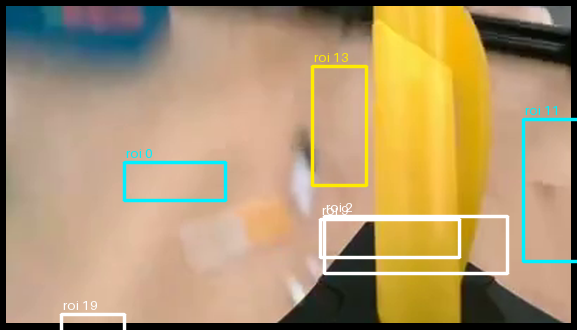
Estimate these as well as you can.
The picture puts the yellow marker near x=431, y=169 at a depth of 6 centimeters.
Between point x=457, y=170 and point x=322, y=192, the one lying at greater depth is point x=322, y=192.
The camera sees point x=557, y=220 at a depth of 40 centimeters.
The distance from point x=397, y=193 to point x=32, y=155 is 45 centimeters.
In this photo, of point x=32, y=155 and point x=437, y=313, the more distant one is point x=32, y=155.
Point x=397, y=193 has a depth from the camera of 6 centimeters.
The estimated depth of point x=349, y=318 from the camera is 6 centimeters.
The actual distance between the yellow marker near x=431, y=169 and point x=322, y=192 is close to 36 centimeters.
